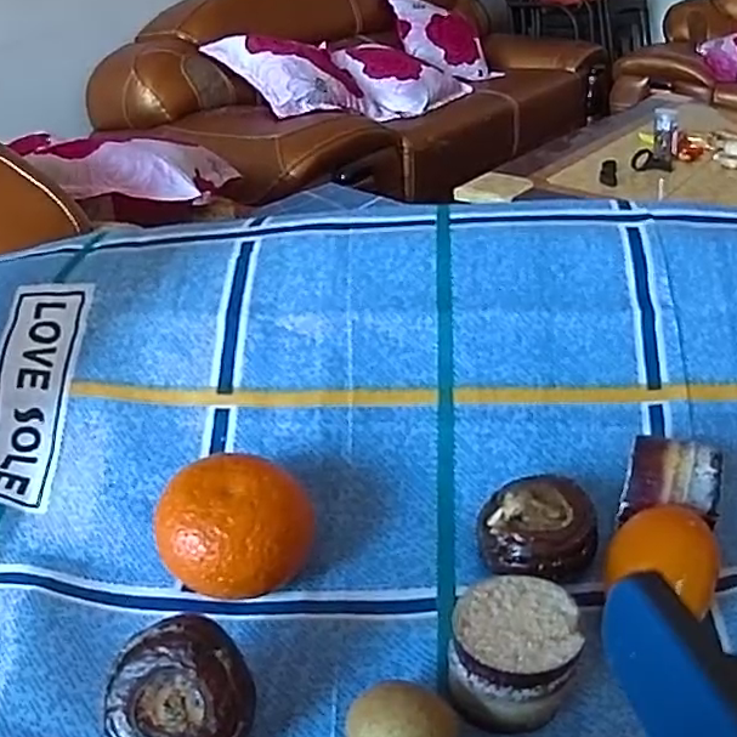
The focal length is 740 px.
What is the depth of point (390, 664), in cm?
19.0
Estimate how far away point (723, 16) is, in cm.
293.1
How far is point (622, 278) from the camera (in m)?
0.266
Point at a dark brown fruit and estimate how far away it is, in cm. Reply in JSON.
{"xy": [182, 682], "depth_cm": 16.6}
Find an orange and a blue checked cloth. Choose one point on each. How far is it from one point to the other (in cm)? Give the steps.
Orange: at (230, 519), depth ≈ 20.3 cm
Blue checked cloth: at (398, 353), depth ≈ 26.7 cm
Offset in the image plane ≈ 7.3 cm
Depth offset = 26.7 − 20.3 = 6.4 cm
Total distance = √(offset in the image plane² + depth offset²) = √(7.3² + 6.4²) = 9.7 cm
